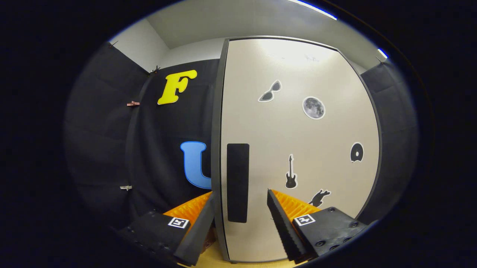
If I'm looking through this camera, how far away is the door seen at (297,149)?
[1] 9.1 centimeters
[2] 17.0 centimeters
2
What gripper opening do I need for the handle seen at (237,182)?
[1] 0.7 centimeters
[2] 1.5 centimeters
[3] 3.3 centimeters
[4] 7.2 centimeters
3
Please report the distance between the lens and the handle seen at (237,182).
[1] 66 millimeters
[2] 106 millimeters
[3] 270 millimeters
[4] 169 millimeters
4
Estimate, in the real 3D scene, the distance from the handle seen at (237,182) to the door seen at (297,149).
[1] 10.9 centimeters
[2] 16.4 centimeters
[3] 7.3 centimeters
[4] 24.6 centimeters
1
